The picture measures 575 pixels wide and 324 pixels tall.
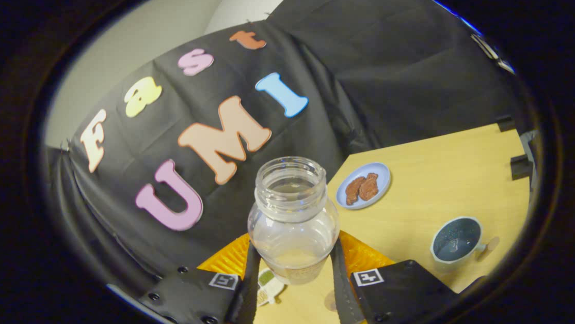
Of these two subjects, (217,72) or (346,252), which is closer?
(346,252)

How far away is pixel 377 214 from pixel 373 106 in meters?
0.894

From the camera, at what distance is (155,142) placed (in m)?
0.587

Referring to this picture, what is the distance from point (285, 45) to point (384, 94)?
0.776 meters

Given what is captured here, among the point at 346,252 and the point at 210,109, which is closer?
the point at 346,252

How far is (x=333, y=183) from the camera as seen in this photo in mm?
680

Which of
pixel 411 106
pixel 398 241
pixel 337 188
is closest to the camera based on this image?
pixel 398 241

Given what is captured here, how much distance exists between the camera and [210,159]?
0.672 m

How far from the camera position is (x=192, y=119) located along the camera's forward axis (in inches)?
26.26

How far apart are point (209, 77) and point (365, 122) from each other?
1.038 m

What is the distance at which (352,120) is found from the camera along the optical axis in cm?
102.3

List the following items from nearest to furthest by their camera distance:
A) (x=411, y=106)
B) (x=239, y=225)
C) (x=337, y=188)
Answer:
1. (x=337, y=188)
2. (x=239, y=225)
3. (x=411, y=106)

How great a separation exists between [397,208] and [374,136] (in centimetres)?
88.1

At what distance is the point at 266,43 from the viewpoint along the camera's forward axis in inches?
35.38

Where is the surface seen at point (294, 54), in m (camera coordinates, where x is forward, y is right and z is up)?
(0.925, 0.037, 0.838)

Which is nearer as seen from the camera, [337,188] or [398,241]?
[398,241]

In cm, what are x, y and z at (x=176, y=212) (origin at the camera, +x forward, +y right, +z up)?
(57.9, -47.8, -24.1)

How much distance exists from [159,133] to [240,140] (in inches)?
15.67

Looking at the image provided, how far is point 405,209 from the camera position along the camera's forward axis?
0.316 metres

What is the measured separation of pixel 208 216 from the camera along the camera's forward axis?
629 mm

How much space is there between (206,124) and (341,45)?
979 mm

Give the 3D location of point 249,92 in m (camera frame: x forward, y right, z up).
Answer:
(0.790, -0.201, 0.407)

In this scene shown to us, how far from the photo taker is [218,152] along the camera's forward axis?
69.1 centimetres
